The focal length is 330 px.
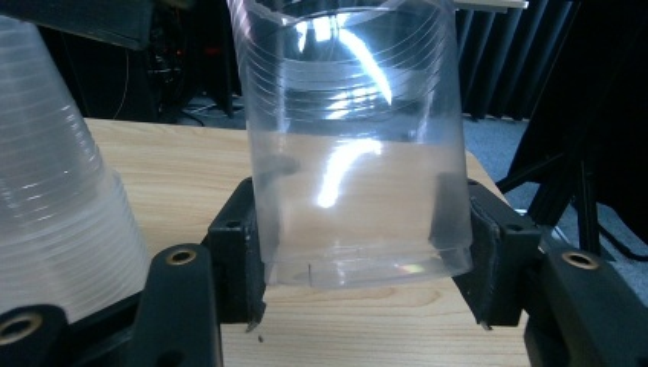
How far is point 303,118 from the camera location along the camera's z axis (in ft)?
0.24

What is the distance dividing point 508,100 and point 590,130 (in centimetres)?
113.9

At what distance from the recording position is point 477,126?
2063 millimetres

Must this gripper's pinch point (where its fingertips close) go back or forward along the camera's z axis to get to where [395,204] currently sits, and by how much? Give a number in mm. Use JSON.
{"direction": "back", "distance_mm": 40}

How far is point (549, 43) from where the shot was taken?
1.90 m

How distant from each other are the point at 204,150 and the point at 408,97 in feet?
1.19

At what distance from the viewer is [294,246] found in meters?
0.07

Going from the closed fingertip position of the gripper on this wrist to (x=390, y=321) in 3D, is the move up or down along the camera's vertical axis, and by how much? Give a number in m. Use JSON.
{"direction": "down", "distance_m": 0.087}

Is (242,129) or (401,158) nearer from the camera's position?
(401,158)

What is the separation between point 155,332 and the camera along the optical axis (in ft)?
0.15

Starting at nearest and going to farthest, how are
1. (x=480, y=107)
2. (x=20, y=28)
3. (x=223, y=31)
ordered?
(x=20, y=28) < (x=223, y=31) < (x=480, y=107)

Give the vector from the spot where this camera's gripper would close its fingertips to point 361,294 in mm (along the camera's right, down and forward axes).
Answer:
(18, 74, 126)

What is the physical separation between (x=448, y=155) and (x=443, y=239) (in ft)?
0.06

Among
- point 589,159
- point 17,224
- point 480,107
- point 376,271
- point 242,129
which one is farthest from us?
point 480,107

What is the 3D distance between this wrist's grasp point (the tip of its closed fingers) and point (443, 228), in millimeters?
42

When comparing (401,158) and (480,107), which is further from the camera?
(480,107)

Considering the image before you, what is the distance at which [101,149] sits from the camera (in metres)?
0.38

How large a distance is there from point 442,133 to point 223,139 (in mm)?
383

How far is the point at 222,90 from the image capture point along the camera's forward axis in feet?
5.46

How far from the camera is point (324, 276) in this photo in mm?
70

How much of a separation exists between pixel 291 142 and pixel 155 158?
0.35 metres

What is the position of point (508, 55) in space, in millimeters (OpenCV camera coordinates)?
(1086, -747, 1941)

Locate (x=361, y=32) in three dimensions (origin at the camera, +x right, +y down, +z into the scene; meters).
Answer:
(0.008, -0.032, 0.070)

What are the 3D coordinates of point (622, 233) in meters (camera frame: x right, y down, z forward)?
(1.136, 0.191, 1.252)

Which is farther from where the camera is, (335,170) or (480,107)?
(480,107)

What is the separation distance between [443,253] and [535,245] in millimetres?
18

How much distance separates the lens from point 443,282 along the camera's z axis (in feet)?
0.83
